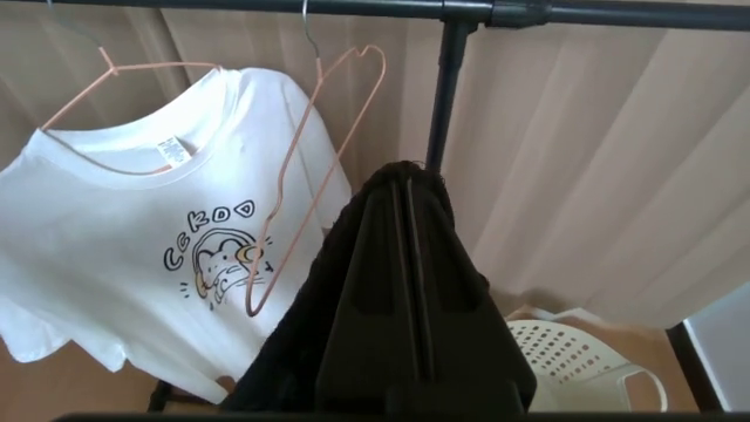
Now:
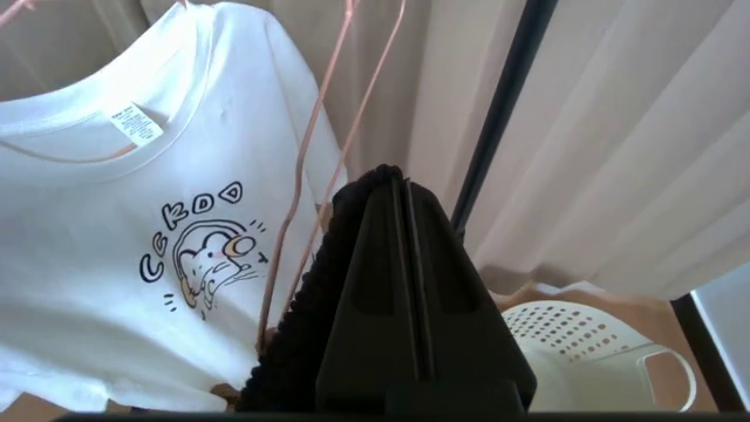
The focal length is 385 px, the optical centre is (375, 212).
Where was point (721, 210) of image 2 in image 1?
[690, 239]
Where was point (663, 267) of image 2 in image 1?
[649, 295]
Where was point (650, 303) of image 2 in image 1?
[646, 331]
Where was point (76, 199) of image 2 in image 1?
[128, 204]
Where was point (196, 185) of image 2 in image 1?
[216, 200]
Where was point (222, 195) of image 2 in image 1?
[237, 209]
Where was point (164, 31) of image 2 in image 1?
[203, 87]
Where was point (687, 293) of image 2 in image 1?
[680, 322]
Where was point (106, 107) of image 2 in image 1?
[154, 138]
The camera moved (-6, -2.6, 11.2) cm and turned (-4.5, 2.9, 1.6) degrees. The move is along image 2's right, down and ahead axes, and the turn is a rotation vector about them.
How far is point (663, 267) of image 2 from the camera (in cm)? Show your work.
Same point in image 1: (649, 295)
Lens distortion: small
Corrected for the turn = (649, 295) rotated by (4.5, -2.9, -1.6) degrees = (619, 255)
Shift in x = 619 - 663 = -44 px
Pixels from centre = 619 - 375 = 244 px
Depth = (focal length * move right - pixels from centre * move ahead) / shift = (385 * (-6) - 244 * 11.2) / (-44) = (-2310 - 2732.8) / (-44) = -5042.8 / (-44) = 114.6 cm
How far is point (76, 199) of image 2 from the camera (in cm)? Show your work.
Same point in image 1: (128, 204)
Lens distortion: small
Corrected for the turn = (128, 204) rotated by (4.5, -2.9, -1.6) degrees = (98, 180)
Shift in x = 98 - 76 = 22 px
Pixels from centre = 98 - 375 = -277 px
Depth = (focal length * move right - pixels from centre * move ahead) / shift = (385 * (-6) - (-277) * 11.2) / 22 = (-2310 - (-3102.4)) / 22 = 792.4 / 22 = 36.0 cm
